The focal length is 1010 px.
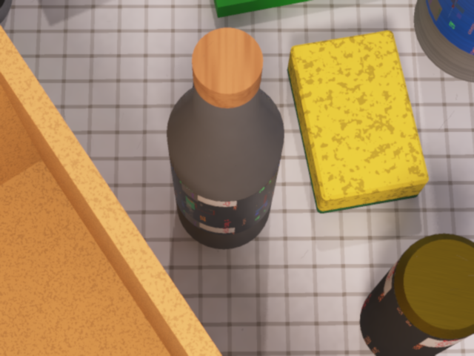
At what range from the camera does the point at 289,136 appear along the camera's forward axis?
66.0 centimetres

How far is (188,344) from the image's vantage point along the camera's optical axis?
402 mm

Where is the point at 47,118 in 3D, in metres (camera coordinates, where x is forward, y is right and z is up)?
(0.428, -0.080, 0.025)

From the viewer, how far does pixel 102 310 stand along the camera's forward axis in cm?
62.3

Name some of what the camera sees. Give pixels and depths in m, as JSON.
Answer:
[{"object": "sponge", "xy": [356, 122], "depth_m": 0.626}]

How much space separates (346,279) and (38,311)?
19.2 cm

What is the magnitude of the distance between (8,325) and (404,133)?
0.270 meters

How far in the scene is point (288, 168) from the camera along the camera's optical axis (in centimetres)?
65.4

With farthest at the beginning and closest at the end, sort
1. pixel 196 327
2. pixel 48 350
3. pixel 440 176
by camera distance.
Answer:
1. pixel 440 176
2. pixel 48 350
3. pixel 196 327

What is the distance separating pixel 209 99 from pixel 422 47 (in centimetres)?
28.5

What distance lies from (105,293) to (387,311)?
0.187 metres

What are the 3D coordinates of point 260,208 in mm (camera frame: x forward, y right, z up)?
(572, 13, -17)

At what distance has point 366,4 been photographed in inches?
27.09

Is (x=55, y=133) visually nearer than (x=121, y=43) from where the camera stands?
Yes

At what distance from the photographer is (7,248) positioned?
2.075ft

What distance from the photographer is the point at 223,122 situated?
0.454 metres

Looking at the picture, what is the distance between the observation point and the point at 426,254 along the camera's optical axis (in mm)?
502

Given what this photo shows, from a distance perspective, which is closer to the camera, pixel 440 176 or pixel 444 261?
pixel 444 261
